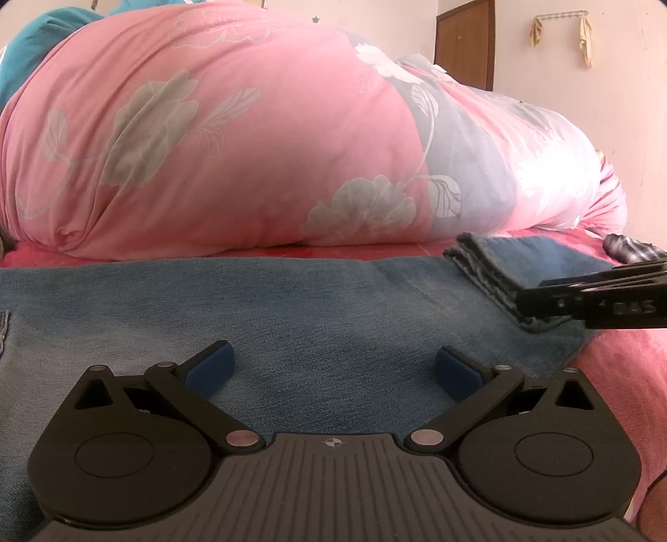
The surface at (558, 302) is how far from the camera?
[A] 14.2 cm
[B] 8.7 cm

A

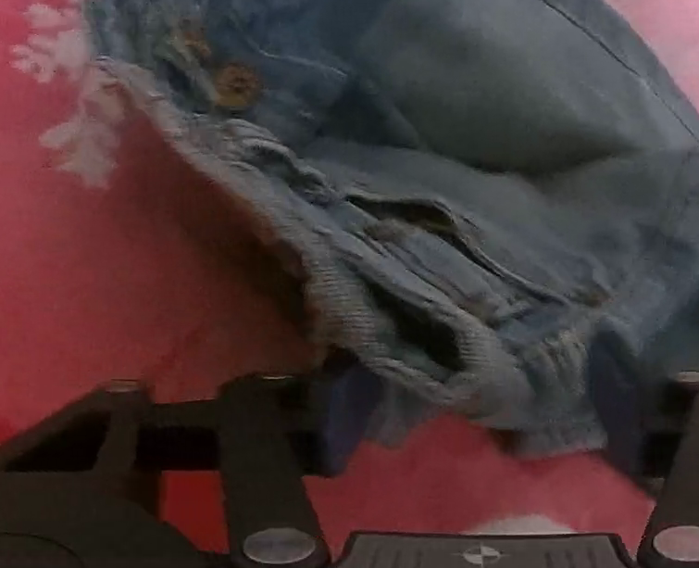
The surface at (216, 324) is how far from the camera?
[A] 20.6 cm
[B] 44.5 cm

A

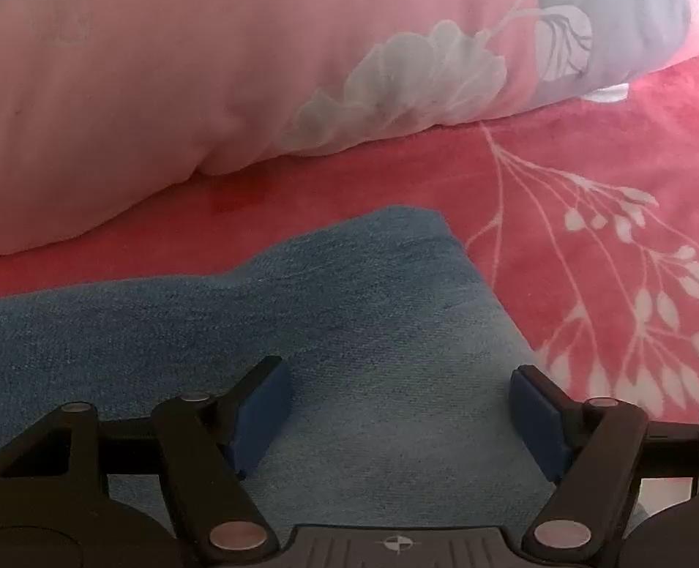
The surface at (544, 4) is how far from the camera?
[A] 22.1 cm
[B] 81.3 cm
[C] 11.6 cm
[D] 42.4 cm

A

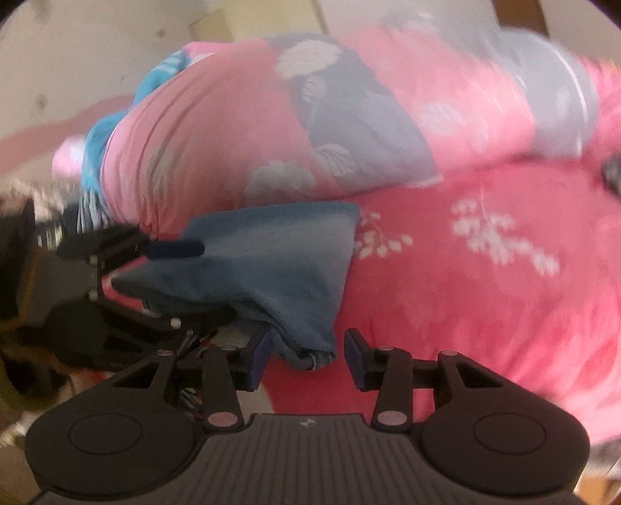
The surface at (347, 401) is how far from the camera?
[A] 25.1 cm
[B] 12.8 cm
[C] 17.9 cm

C

